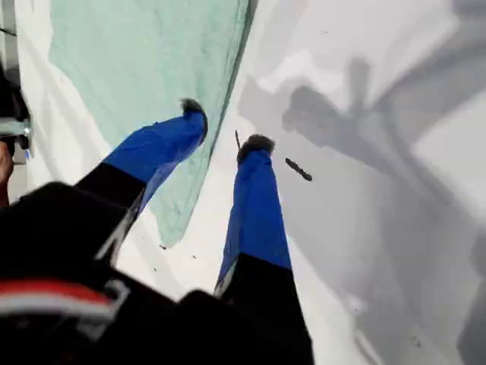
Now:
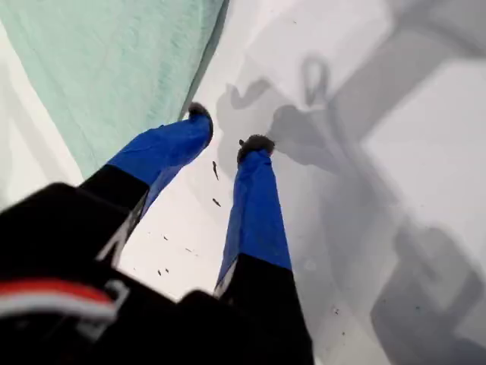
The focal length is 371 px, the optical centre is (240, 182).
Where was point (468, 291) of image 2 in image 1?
out of view
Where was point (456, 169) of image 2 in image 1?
out of view
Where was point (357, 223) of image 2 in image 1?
[412, 230]
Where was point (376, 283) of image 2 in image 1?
[447, 301]
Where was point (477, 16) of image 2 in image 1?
out of view
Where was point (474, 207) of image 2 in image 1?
out of view
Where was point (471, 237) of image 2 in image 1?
out of view
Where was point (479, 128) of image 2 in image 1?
out of view
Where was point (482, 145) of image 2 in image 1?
out of view
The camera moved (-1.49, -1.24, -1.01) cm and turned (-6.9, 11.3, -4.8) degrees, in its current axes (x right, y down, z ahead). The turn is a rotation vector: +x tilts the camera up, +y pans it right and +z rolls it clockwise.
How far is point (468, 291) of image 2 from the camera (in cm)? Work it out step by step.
Match in image 1: out of view, so can't triangulate
Depth ≈ 13.0 cm
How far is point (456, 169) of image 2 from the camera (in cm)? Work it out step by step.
Match in image 1: out of view, so can't triangulate
Depth ≈ 11.5 cm
